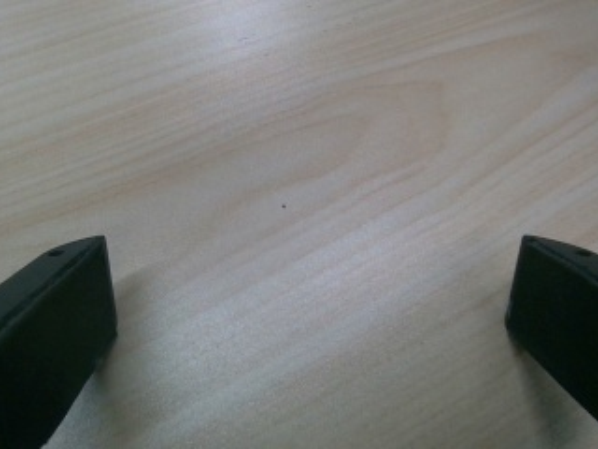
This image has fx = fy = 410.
### What's the camera depth reading for pixel (238,264) (m)? Answer in JSON.
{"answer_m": 0.129}

### 0.27 m: is pixel (460,223) farther than that from the camera? Answer in JSON.
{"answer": false}

### How far does pixel (290,55) lie from the point of view of this shot (m)? Answer in JSON.
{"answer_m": 0.168}

### Say how far pixel (290,55) is from pixel (391,191). Report lengths in m. Answer in JSON.
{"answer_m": 0.073}

### Please report the distance between the lens and pixel (58,388). Report lengths in m. Answer in JSON.
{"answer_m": 0.069}

### What distance separates pixel (238,264) from pixel (460,223) (m)? Answer in JSON.
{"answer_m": 0.077}

